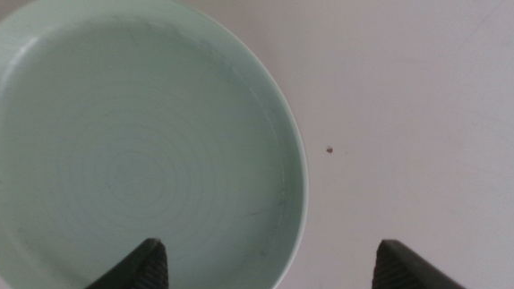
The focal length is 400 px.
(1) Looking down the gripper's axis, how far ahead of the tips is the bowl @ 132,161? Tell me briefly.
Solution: Still 108 mm.
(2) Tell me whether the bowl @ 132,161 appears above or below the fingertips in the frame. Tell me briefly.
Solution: The bowl @ 132,161 appears above the fingertips in the frame.
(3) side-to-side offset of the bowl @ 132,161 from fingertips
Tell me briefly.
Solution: Close to 71 mm left.
